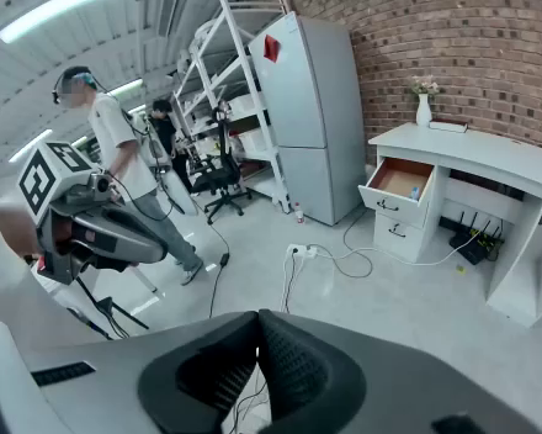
Query: I want to know how far the spot at 419,236 is from the camera. I need it in centimetres. Reply in plain English.
Result: About 102 cm.
Query: Depth estimate for the spot at 212,98, please. I need it in centimetres. Reply in plain English.
Result: Roughly 213 cm.
Query: The spot at 280,264 is how far from the spot at 322,157? I need it in centimetres. Reply in plain English.
Result: About 89 cm, straight-line.
Query: Please report the distance between the lens and the spot at 280,264. I need it in centimetres. Reply in plain English.
Result: 148 cm, roughly.
Query: How far do you reckon the spot at 350,157 is from the spot at 246,107? I need it in centimetres. Reply in plain English.
Result: The distance is about 112 cm.
Query: How far back from the lens is the spot at 246,107? I need it in centimetres. Reply in plain English.
Result: That's 173 cm.
